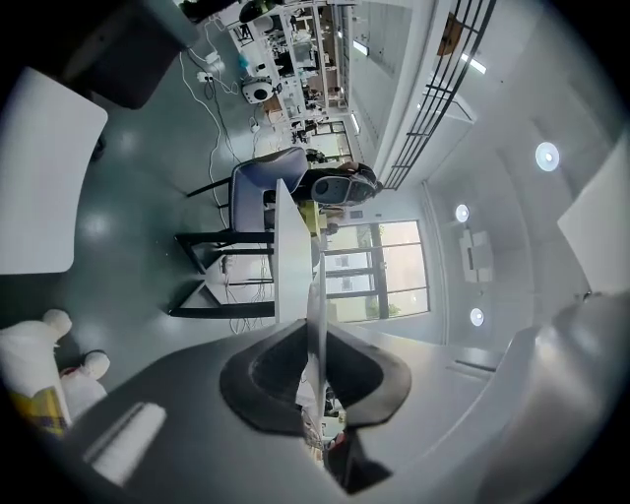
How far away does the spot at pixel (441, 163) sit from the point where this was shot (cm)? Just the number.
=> 336.2
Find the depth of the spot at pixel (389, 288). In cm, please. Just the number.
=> 455.5
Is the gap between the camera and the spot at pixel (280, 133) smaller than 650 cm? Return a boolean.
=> True
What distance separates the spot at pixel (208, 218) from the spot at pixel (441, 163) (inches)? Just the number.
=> 226.0
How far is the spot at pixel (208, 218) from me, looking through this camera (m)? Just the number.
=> 0.967
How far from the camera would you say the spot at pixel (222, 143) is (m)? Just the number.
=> 1.086
